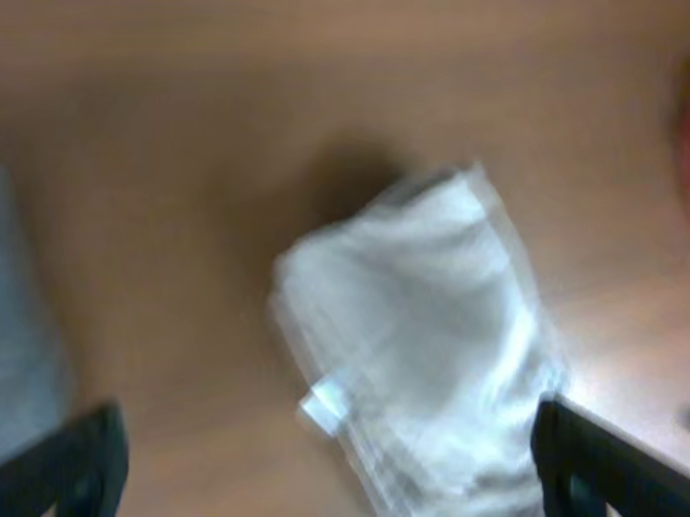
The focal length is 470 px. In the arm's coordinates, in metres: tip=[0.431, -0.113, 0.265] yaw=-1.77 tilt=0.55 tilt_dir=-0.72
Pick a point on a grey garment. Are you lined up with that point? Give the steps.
Grey garment: pixel (5, 387)
Where the gripper would land: (226, 307)
Error right in the image ~ -0.130 m
Error up in the image ~ -0.038 m
Image right, in the arm's axes = (cos(yaw), sin(yaw)) = (cos(-1.77), sin(-1.77)) = (-0.198, -0.980)
Image up, in the arm's axes = (-sin(yaw), cos(yaw)) = (0.980, -0.198)
Move = error right * image right + error up * image up = -0.130 * (-0.198, -0.980) + (-0.038) * (0.980, -0.198) = (-0.011, 0.135) m
Target = tip + move = (0.431, -0.113) + (-0.011, 0.135) = (0.420, 0.022) m
Distance to move = sqrt((-0.011)**2 + 0.135**2) = 0.135 m
Lined up (within 0.02 m)? 0.135 >= 0.02, so no
